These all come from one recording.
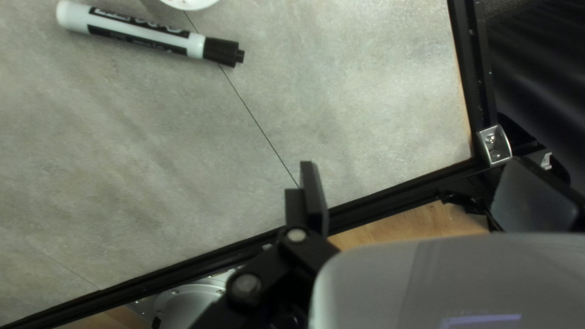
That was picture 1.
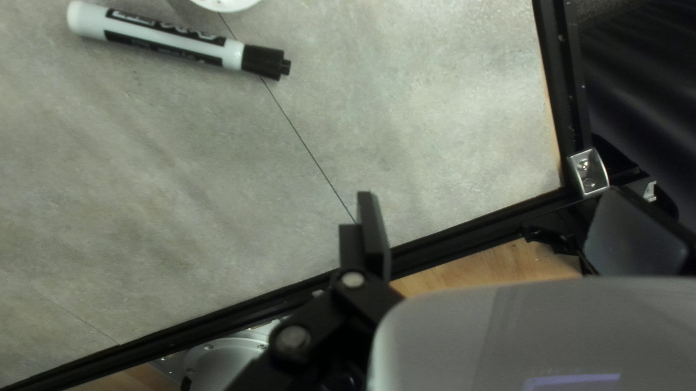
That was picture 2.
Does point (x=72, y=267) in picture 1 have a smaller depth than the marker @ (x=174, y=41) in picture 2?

No

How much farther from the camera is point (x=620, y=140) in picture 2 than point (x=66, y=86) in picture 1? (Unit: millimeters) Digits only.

70

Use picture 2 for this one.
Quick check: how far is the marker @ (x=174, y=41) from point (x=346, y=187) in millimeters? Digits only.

144

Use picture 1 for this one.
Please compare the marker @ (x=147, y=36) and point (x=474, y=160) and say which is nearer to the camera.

marker @ (x=147, y=36)

